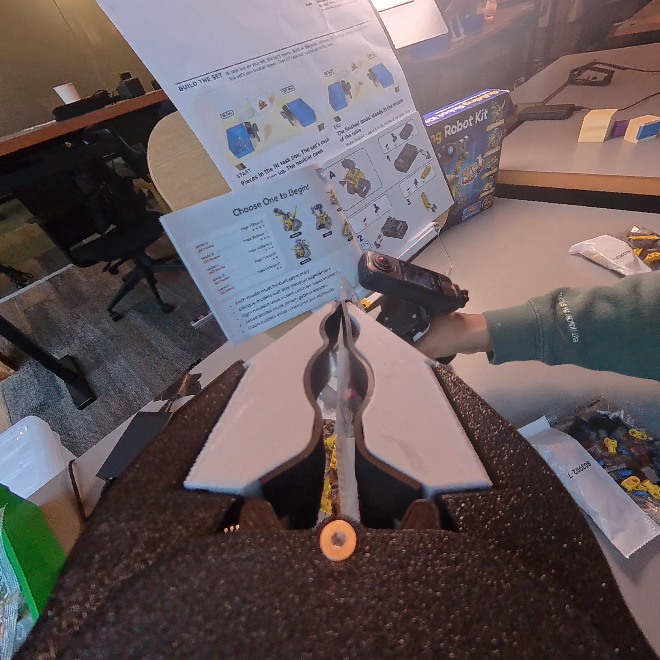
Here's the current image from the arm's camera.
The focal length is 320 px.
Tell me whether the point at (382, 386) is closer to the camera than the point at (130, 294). yes
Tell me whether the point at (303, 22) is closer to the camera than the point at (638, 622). no
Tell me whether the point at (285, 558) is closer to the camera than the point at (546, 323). yes
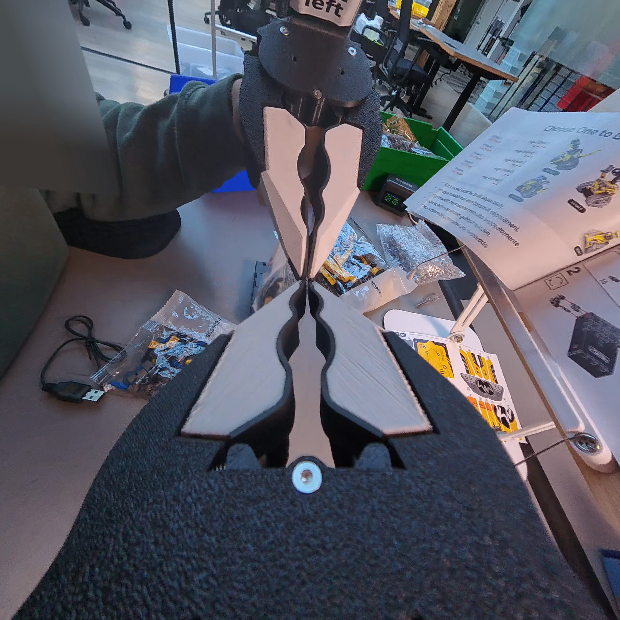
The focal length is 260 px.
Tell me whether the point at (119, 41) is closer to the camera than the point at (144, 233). no
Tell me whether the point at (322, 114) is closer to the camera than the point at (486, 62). yes
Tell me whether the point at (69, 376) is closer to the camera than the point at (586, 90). yes
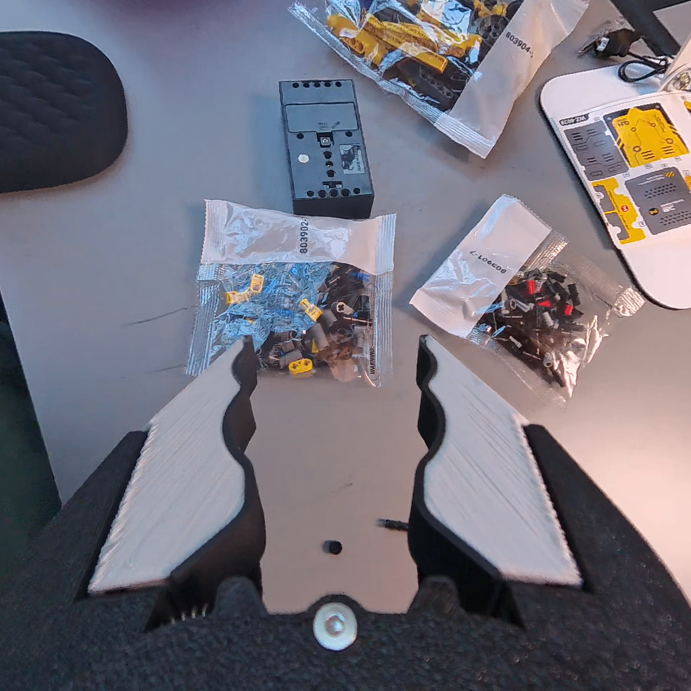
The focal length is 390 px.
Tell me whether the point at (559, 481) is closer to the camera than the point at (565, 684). no
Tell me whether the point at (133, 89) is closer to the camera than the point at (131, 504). no
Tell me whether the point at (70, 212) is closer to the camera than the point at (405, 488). no
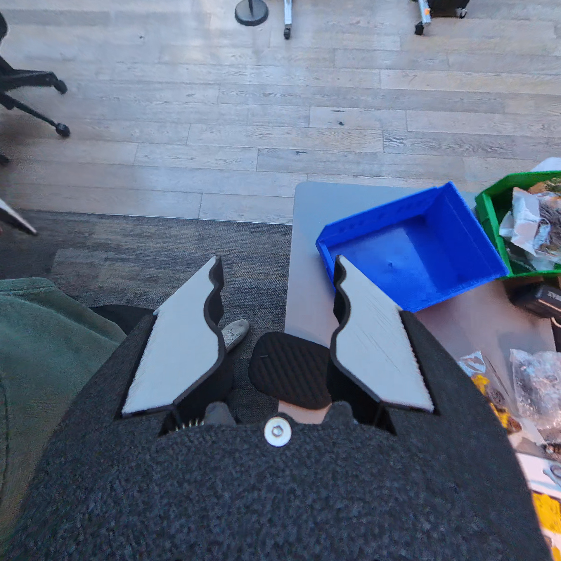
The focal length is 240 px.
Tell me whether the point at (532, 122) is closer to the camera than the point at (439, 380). no
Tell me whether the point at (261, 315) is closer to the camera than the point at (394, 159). yes
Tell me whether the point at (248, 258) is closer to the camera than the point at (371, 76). yes
